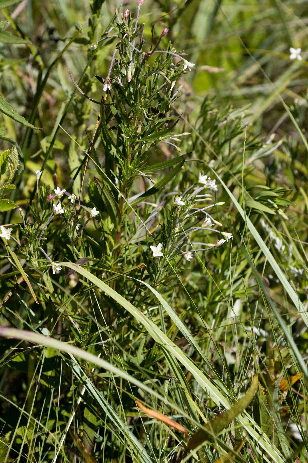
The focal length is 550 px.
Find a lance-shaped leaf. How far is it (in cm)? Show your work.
Position in the image: (223, 419)
Edge pixels: (188, 449), (258, 383)
Apparent size = sqrt((258 - 188)**2 + (449 - 383)**2) = 96 px
Physical size ~ 6.5 cm
Depth = focal length * physical size / apparent size = 550 * 6.5 / 96 = 37.2 cm
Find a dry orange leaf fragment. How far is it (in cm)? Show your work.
Position in the image: (161, 418)
Edge pixels: (135, 402), (188, 433)
Apparent size = sqrt((188 - 135)**2 + (433 - 402)**2) = 61 px
Physical size ~ 4.2 cm
Depth = focal length * physical size / apparent size = 550 * 4.2 / 61 = 37.9 cm
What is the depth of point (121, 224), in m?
0.457
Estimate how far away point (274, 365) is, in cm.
51.3
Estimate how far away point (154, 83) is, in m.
0.415
